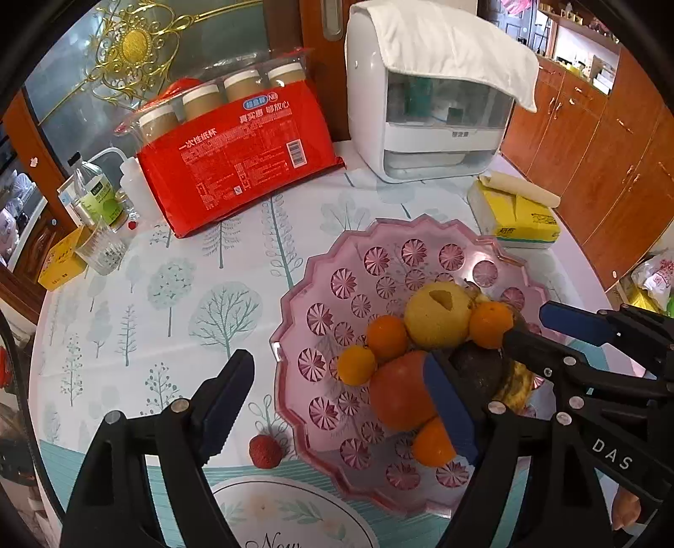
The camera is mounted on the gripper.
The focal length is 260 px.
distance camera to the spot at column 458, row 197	0.373 metres
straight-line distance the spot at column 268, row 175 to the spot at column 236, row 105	0.117 metres
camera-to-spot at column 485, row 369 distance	0.188 metres
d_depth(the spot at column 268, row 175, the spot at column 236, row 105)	0.077 metres
